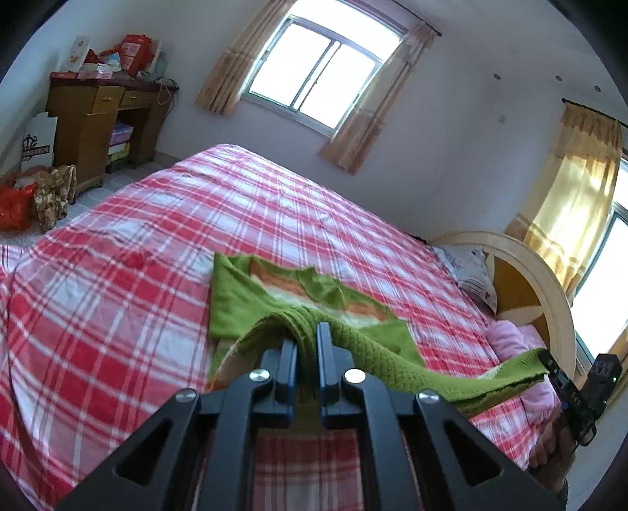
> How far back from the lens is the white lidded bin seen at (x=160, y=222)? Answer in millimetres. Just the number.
Not found
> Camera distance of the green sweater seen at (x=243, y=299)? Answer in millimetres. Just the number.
342
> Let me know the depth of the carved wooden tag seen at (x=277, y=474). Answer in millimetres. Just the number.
Not in this picture
